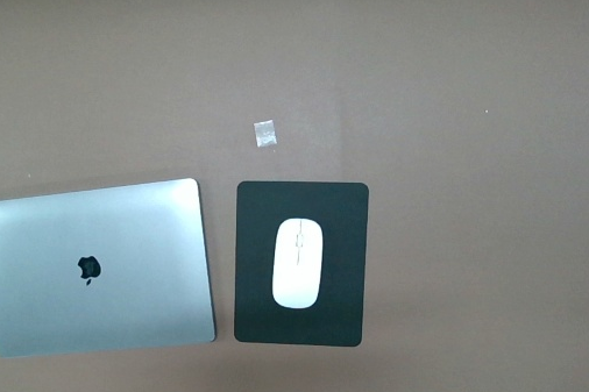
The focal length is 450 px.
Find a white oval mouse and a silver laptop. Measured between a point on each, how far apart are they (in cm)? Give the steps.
White oval mouse: pixel (298, 252), depth: about 56.5 cm
Silver laptop: pixel (91, 270), depth: about 58.1 cm
Gap in the image plane: about 26.6 cm
Depth gap = 58.1 - 56.5 = 1.6 cm
Distance = sqrt(gap in the image plane^2 + depth gap^2) = sqrt(26.6^2 + 1.6^2) = 26.6 cm
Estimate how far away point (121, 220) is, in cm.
57.1
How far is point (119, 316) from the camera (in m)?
0.586
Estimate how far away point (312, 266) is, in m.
0.565
